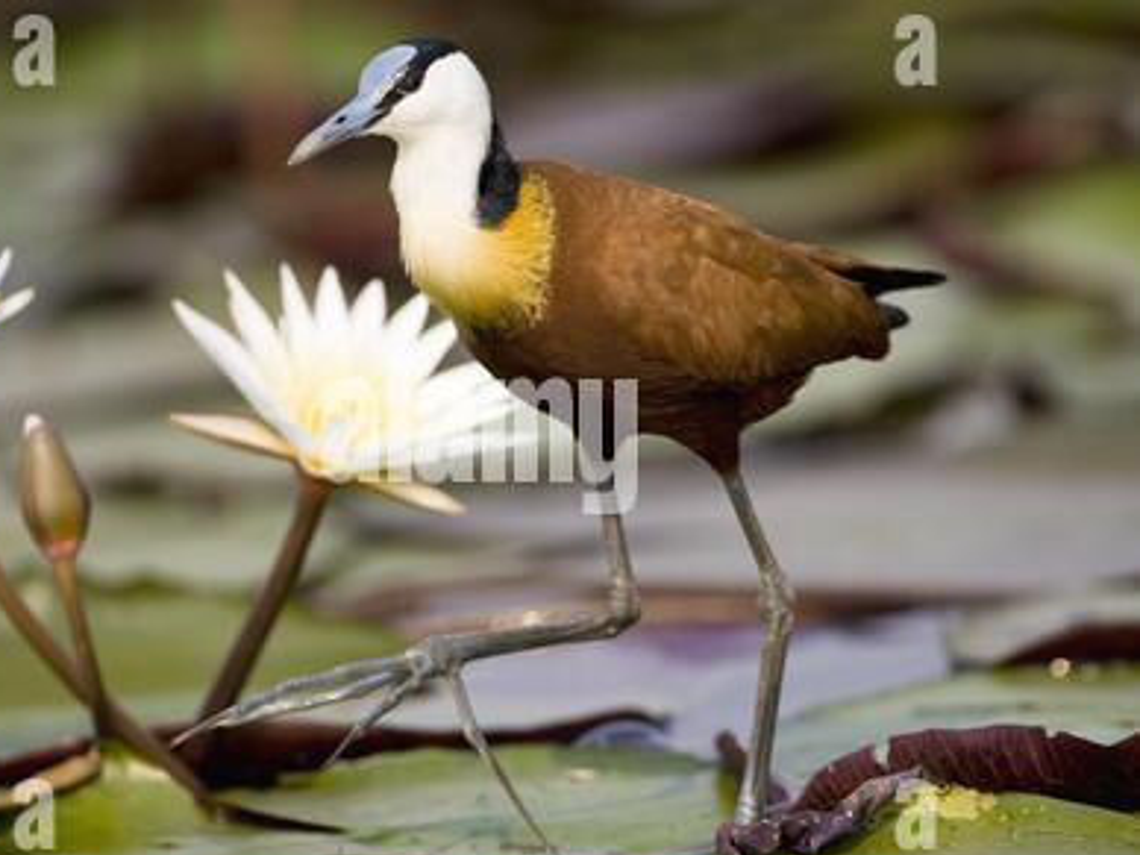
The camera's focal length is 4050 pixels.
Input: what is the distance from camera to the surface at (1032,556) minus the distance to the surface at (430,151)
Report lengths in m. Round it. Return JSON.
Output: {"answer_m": 0.5}
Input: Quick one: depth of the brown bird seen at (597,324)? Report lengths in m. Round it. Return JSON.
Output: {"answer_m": 1.2}
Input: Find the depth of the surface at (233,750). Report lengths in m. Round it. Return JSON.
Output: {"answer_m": 1.4}
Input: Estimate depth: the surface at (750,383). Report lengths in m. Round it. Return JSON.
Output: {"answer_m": 1.3}
